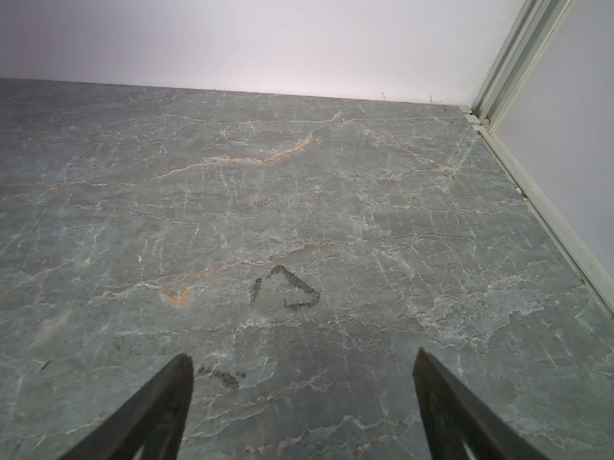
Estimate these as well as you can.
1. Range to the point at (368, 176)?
0.269 m.
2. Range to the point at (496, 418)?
0.066 m.
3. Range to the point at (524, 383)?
0.159 m.
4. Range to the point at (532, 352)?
0.170 m.
